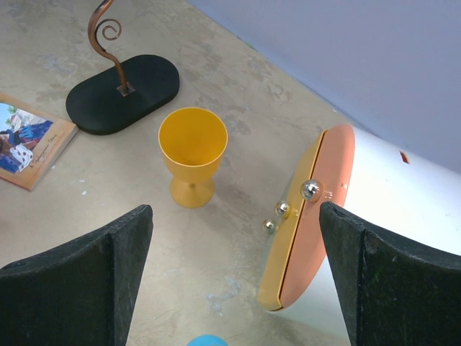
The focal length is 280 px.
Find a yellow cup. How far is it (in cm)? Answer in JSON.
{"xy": [192, 133], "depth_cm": 38.8}
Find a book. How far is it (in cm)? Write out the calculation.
Position in the image: (34, 137)
Endpoints: (9, 181), (39, 110)
Size in the image = √((39 − 9)² + (181 − 110)²) = 77 px
Real size ≈ 13.3 cm
Distance from the camera = focal length × real size ÷ size in the image = 280 × 13.3 ÷ 77 = 48.4 cm
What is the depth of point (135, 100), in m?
0.522
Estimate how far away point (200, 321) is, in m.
0.407
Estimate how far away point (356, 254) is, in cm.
10.4
